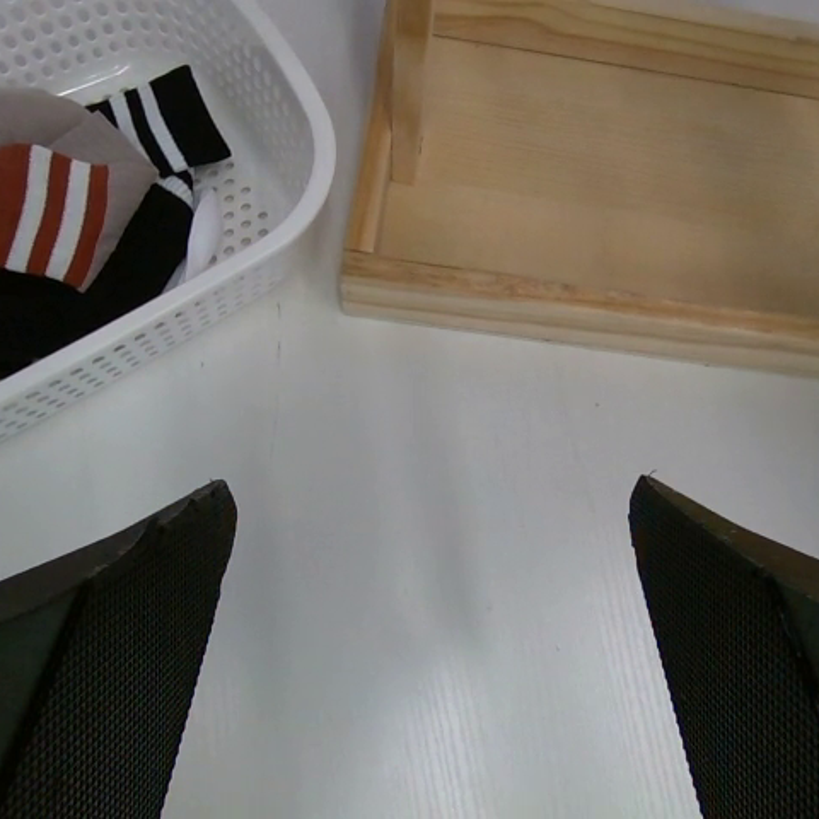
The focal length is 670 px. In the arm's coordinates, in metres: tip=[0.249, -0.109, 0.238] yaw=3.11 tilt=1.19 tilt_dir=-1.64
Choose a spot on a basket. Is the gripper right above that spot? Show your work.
Basket: at (81, 50)
Going straight down, the gripper lands at: (397, 575)
Offset right in the picture ≈ -0.204 m
Offset up in the picture ≈ 0.322 m
Picture right, in the arm's axes = (cos(yaw), sin(yaw)) = (cos(3.11), sin(3.11)) = (-1.000, 0.032)
Picture up, in the arm's axes = (-sin(yaw), cos(yaw)) = (-0.032, -1.000)
Move = offset right * picture right + offset up * picture up = -0.204 * (-1.000, 0.032) + 0.322 * (-0.032, -1.000) = (0.194, -0.329) m
New position = tip + move = (0.249, -0.109) + (0.194, -0.329) = (0.443, -0.438) m
Distance to move = sqrt(0.194^2 + (-0.329)^2) = 0.382 m
Lined up (within 0.02 m)? 0.382 >= 0.02, so no
